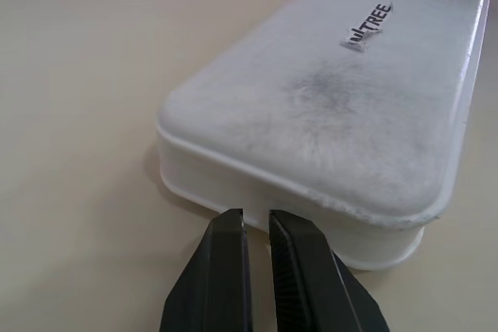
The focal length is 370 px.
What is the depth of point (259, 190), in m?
0.10
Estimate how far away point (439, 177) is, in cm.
9.3
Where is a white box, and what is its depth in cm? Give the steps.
Position in the image: (329, 118)
Endpoints: (188, 80), (463, 134)
Size in the image = sqrt((463 - 188)^2 + (134 - 80)^2) = 280 px
True size ≈ 8.6 cm
Distance from the camera = focal length * true size / size in the image = 370 * 8.6 / 280 = 11.4 cm
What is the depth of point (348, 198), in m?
0.09
